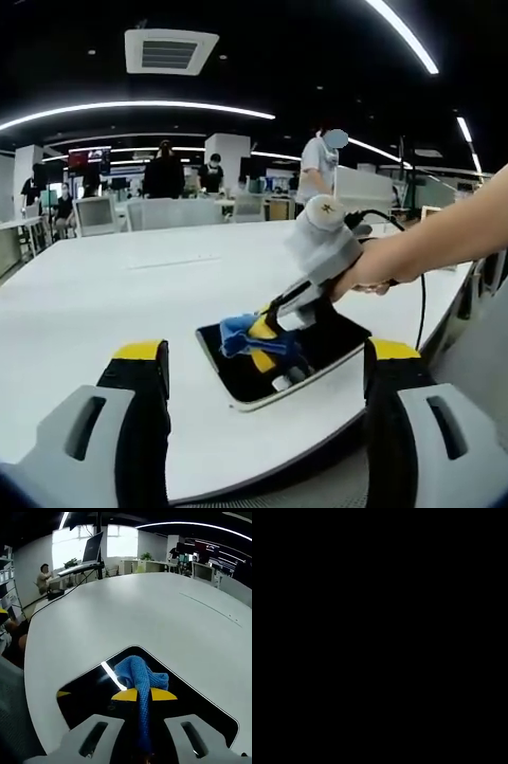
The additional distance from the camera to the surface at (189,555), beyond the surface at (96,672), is 255.8 centimeters.
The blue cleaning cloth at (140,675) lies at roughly 11.2 centimeters from the camera.
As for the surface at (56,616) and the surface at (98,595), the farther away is the surface at (98,595).
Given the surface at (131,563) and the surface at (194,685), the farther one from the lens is the surface at (131,563).
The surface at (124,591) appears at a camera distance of 40.9 centimeters.
